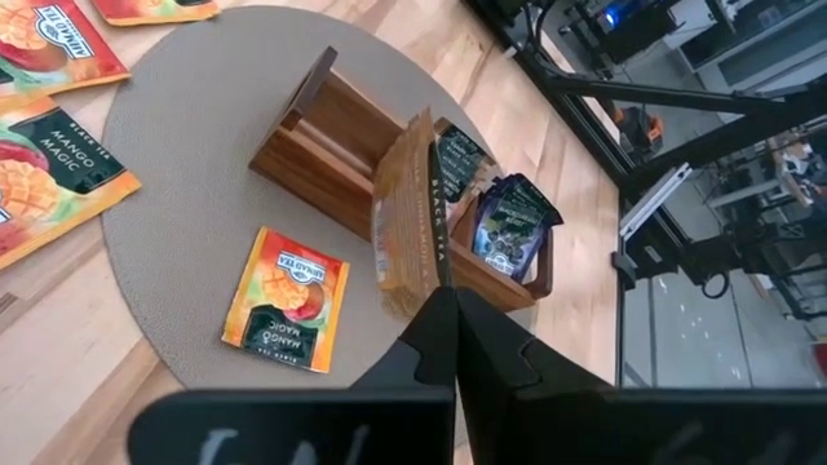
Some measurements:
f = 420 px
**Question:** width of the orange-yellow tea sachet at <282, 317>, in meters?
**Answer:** 0.064 m

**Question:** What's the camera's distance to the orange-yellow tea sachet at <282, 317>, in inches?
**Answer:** 9.9 in

